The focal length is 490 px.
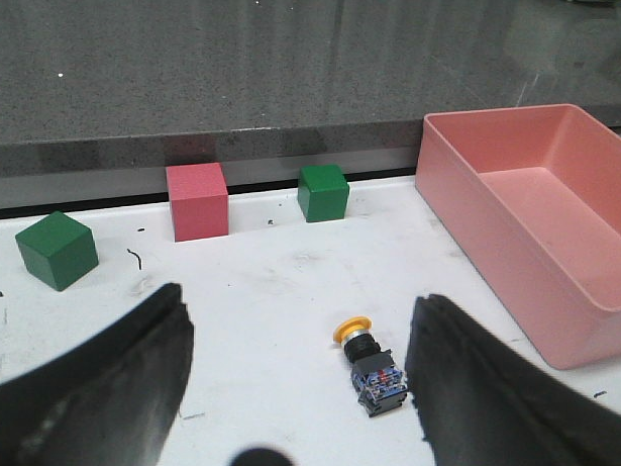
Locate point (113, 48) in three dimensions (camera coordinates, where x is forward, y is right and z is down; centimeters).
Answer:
(67.9, -27.3, -25.6)

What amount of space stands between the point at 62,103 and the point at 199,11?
0.354 metres

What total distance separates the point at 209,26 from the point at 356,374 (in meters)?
0.596

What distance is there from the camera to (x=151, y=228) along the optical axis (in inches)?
22.03

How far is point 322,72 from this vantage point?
690mm

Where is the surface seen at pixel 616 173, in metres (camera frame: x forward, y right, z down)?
(0.630, 0.387, -0.076)

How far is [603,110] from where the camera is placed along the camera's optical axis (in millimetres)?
716

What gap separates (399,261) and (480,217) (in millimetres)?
99

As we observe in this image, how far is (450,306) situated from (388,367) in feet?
1.117

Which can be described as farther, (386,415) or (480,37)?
(480,37)

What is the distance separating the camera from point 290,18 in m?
0.835

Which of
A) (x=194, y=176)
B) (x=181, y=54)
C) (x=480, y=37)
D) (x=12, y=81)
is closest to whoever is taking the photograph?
(x=194, y=176)

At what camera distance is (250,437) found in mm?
400

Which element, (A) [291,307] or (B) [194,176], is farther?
(B) [194,176]

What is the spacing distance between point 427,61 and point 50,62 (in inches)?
20.96

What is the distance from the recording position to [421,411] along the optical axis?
10.8 cm

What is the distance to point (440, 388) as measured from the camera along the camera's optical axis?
0.099 m

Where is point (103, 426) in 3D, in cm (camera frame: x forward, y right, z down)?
(7.5, -3.0, 2.8)

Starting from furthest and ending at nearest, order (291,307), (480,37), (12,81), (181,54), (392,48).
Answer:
(480,37) → (392,48) → (181,54) → (12,81) → (291,307)

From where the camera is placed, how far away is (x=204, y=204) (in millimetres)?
523

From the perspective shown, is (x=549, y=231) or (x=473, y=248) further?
(x=549, y=231)

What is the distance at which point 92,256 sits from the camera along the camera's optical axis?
0.499m

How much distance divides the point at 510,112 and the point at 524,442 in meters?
0.641
